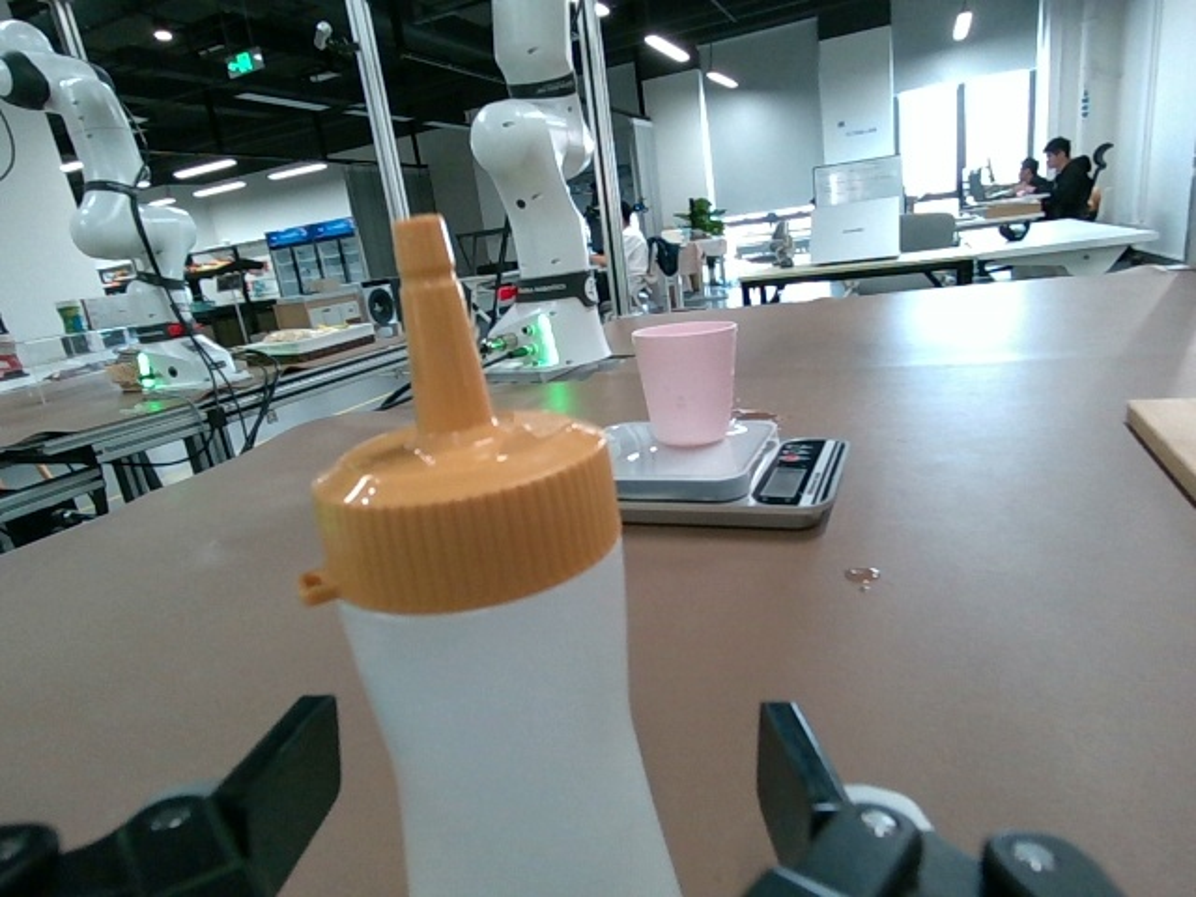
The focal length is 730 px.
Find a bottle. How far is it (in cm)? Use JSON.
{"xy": [471, 533], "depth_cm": 10.4}
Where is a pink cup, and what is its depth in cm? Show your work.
Position in the image: (686, 359)
Edge pixels: (643, 384), (733, 384)
Size in the image = 733 - 643 = 90 px
Physical size: about 6.4 cm
Distance = focal length * physical size / size in the image = 730 * 6.4 / 90 = 51.9 cm
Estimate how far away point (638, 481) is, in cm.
48.2
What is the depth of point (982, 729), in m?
0.266
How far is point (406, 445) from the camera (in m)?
0.124
